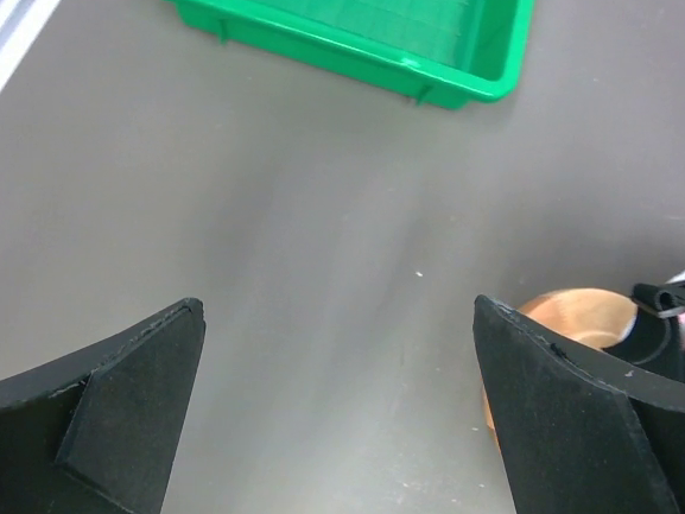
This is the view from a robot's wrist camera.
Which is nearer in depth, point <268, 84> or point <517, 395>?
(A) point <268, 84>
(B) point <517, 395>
(B) point <517, 395>
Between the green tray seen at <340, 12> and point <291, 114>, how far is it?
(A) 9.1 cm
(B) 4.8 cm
(A) 9.1 cm
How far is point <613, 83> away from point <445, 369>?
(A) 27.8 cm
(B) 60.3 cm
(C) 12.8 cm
(A) 27.8 cm
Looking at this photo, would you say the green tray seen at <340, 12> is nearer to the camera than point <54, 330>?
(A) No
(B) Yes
(A) No
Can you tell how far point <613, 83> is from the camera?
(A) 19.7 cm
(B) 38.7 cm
(B) 38.7 cm
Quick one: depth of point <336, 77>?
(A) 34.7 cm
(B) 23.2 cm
(A) 34.7 cm
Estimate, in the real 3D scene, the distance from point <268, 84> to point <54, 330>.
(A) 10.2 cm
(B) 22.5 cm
(B) 22.5 cm
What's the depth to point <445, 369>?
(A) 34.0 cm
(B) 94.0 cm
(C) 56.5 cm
(A) 34.0 cm
